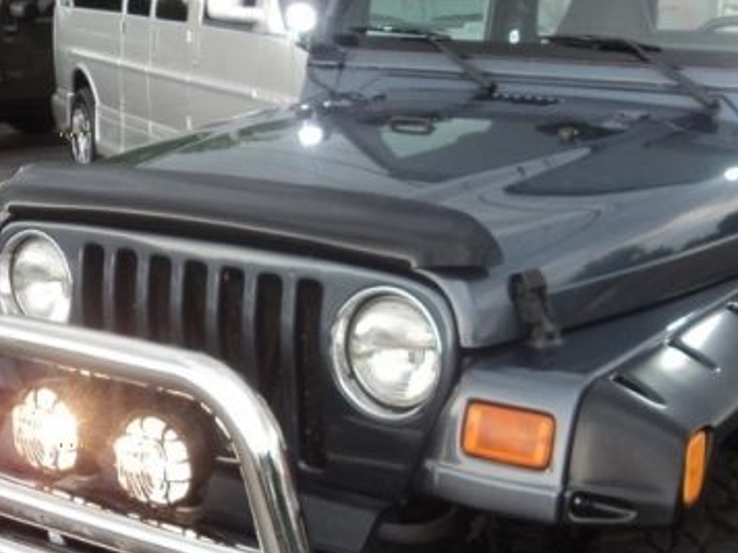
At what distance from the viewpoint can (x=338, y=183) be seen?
2616mm

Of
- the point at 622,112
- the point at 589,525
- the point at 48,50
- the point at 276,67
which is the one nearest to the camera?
the point at 589,525

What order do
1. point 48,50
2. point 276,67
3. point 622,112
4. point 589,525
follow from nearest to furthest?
point 589,525, point 622,112, point 276,67, point 48,50

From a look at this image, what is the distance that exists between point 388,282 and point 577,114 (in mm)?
1162

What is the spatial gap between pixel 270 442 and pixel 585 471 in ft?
1.66

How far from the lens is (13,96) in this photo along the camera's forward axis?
13118 millimetres

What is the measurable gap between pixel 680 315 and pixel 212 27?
6.81 meters

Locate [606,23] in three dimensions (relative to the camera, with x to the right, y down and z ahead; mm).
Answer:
(614, -653, 3468)

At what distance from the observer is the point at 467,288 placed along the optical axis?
2210mm

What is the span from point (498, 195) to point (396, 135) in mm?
537

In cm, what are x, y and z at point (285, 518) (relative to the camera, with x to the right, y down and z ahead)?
(-13, 39, 215)

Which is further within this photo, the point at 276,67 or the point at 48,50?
the point at 48,50

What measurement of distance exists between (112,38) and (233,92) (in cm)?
209

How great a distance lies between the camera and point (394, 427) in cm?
227

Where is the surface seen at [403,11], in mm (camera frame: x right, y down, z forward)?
(99, -746, 3829)

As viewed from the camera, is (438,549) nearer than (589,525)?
No

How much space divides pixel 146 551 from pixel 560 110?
62.0 inches

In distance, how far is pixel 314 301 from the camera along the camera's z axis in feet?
7.68

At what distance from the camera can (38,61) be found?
13244 mm

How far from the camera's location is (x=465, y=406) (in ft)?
7.10

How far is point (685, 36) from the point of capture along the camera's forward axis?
338 centimetres

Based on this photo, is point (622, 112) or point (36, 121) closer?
point (622, 112)

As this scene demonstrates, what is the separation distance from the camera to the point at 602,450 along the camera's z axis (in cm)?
206
